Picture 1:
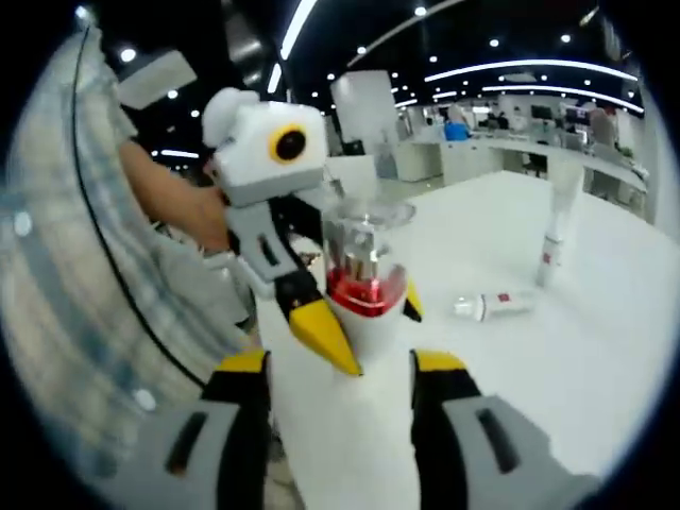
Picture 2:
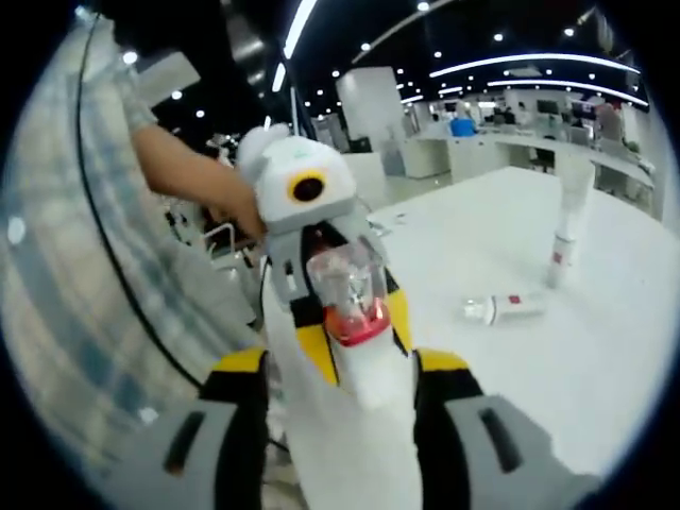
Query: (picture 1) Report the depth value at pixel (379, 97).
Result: 151.0 inches
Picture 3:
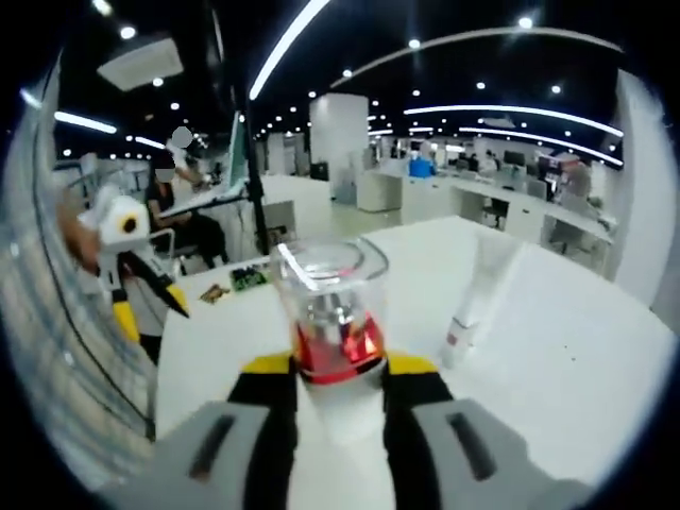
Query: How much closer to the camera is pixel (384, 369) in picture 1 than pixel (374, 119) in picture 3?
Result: 181.8 inches
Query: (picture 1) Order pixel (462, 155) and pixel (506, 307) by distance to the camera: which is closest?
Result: pixel (506, 307)
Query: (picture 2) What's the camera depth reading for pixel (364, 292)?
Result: 4.4 inches
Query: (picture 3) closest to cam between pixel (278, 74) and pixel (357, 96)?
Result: pixel (278, 74)
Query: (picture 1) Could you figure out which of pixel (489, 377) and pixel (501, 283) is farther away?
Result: pixel (501, 283)
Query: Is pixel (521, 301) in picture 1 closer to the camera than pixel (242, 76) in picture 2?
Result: yep
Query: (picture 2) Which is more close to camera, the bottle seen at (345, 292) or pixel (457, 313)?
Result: the bottle seen at (345, 292)
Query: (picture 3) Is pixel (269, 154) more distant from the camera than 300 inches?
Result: nope
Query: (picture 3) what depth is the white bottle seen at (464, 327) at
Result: 8.7 inches
